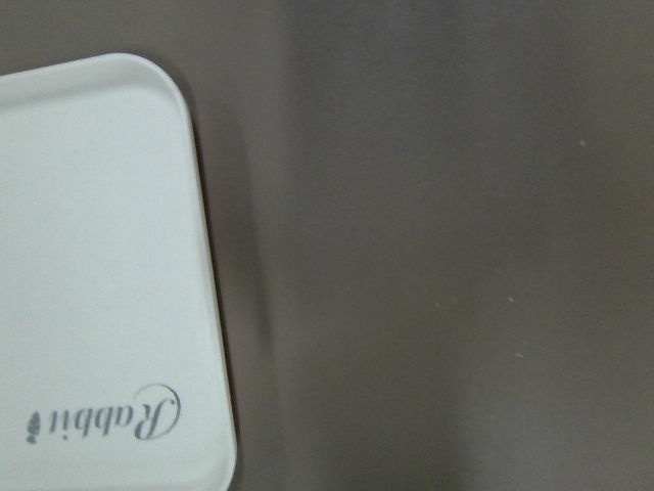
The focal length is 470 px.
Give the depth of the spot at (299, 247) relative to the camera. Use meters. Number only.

0.226

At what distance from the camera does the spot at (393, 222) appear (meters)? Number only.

0.219

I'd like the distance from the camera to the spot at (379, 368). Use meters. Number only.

0.223

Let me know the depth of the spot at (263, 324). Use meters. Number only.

0.230

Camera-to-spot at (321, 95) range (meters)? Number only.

0.221

